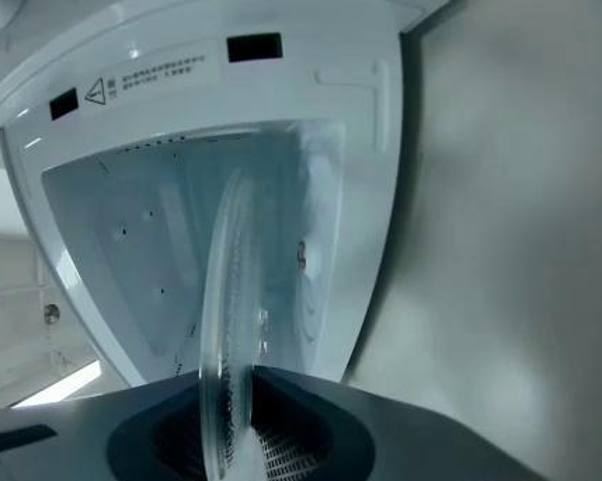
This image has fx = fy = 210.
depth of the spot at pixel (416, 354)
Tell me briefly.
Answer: 107 millimeters or so.
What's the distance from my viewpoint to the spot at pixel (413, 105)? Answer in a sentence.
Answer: The camera is 104 millimeters from the spot at pixel (413, 105).
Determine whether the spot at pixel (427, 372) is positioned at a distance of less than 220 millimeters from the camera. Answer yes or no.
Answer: Yes
